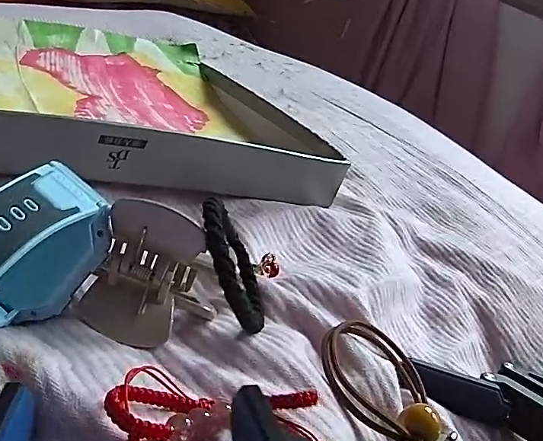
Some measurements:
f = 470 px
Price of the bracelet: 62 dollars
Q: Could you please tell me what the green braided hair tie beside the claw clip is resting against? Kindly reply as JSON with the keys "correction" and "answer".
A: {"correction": "The braided hair tie is black, not green.", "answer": "It is resting against the claw clip."}
Q: the depth at pixel (507, 56) in millimeters? Answer in a sentence.
A: The depth of pixel (507, 56) is 997 mm.
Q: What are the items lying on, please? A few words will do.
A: A pale, wrinkled cloth
Q: Which one is farther, camera-wise: the blue watch @ (17, 256) or pixel (469, 78)? Answer in a sentence.
A: Between pixel (469, 78) and the blue watch @ (17, 256), the one that lies farther from the camera is pixel (469, 78).
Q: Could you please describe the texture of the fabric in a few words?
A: Fine ribbed stripes with wrinkles
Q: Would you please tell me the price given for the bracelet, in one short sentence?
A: The bracelet's price is 62 dollars.
Q: What's the z-distance of pixel (96, 97) from the camera in millimeters? Answer in a sentence.
A: The camera sees pixel (96, 97) at a depth of 340 mm.
Q: Which one is farther, camera-wise: pixel (202, 405) or pixel (221, 38)? Answer in a sentence.
A: Between pixel (202, 405) and pixel (221, 38), the object deeper in the scene is pixel (221, 38).
